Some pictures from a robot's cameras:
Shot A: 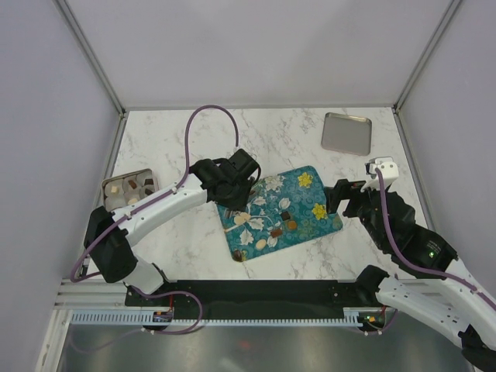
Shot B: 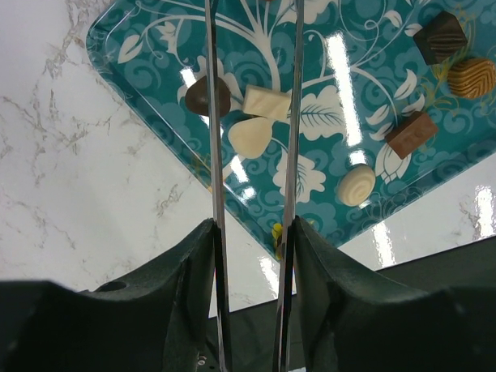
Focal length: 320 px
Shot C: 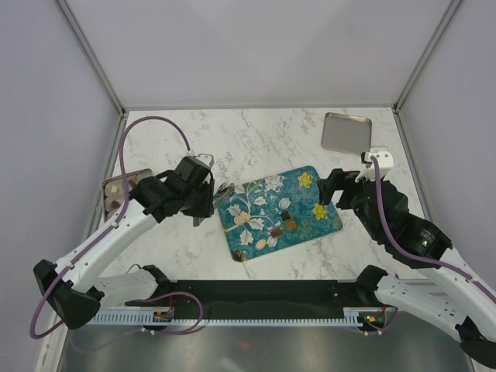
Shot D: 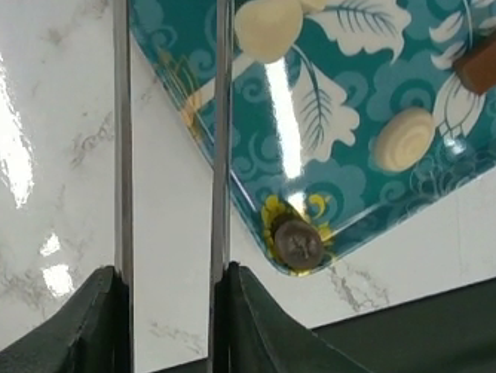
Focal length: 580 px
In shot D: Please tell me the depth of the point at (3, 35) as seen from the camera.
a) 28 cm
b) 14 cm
a
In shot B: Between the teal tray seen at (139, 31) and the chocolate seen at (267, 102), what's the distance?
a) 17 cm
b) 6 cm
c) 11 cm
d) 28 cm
c
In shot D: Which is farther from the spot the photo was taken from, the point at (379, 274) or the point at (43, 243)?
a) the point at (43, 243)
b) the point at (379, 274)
b
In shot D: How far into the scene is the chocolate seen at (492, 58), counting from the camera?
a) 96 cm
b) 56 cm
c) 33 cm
c
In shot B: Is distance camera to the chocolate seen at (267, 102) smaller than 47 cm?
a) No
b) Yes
b
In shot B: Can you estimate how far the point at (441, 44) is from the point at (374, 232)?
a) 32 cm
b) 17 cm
b
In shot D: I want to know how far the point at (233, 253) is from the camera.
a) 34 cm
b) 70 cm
a
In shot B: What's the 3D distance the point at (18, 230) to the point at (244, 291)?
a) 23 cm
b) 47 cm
a
